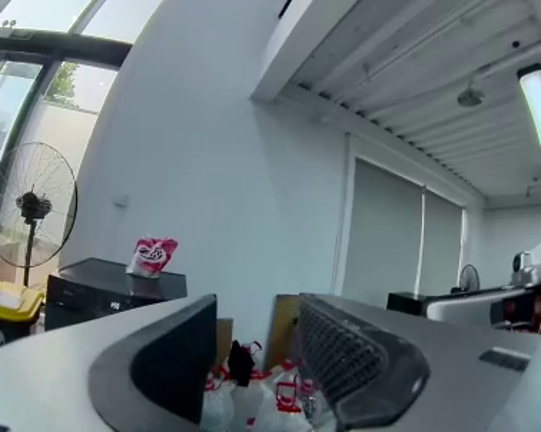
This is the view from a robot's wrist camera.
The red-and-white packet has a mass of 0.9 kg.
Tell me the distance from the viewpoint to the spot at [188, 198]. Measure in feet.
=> 5.1 feet
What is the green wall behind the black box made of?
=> The wall is white rather than green, and its material can't be told for sure from the photo.
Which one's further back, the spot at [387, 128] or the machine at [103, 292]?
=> the spot at [387, 128]
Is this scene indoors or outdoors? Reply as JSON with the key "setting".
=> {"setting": "indoors"}
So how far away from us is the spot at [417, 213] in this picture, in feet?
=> 9.6 feet
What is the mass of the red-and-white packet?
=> 0.9 kg
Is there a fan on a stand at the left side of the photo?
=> Yes, there is.
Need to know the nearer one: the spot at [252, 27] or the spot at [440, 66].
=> the spot at [440, 66]
